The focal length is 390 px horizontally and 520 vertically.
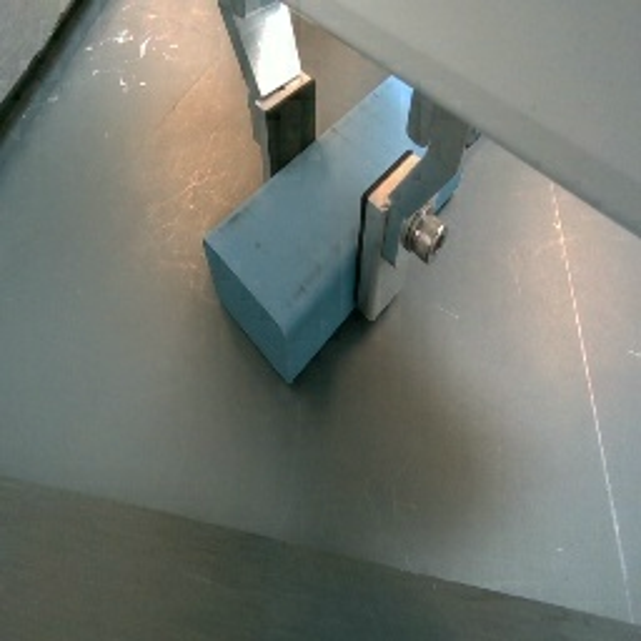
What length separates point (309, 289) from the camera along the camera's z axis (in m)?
0.115

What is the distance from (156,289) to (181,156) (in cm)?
5.6

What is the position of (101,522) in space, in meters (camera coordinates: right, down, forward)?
(-0.056, 0.040, 0.103)

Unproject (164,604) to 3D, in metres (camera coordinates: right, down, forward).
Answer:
(-0.035, 0.051, 0.092)

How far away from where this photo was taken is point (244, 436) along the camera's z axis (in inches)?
4.95

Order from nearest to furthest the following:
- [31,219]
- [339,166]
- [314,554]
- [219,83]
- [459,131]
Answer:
[459,131]
[314,554]
[339,166]
[31,219]
[219,83]

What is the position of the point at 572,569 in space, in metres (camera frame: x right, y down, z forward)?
(0.075, 0.054, 0.113)

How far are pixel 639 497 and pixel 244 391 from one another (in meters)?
0.128

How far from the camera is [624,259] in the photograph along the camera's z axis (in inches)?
6.30

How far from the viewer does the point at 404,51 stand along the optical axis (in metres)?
0.064

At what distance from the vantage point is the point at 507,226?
0.543 feet

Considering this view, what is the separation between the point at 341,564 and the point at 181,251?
10.5 centimetres

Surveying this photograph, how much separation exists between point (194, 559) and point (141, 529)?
0.017 m

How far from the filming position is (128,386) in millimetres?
132

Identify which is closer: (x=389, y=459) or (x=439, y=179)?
(x=439, y=179)

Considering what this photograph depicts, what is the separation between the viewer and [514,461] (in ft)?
0.410

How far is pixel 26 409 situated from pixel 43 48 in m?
0.152

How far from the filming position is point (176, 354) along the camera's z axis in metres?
0.137

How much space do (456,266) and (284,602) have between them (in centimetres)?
11.2

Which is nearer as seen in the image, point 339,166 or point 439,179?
point 439,179

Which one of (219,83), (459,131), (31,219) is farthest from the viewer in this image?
(219,83)

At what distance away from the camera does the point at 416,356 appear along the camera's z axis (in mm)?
139

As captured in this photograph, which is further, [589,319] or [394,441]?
[589,319]
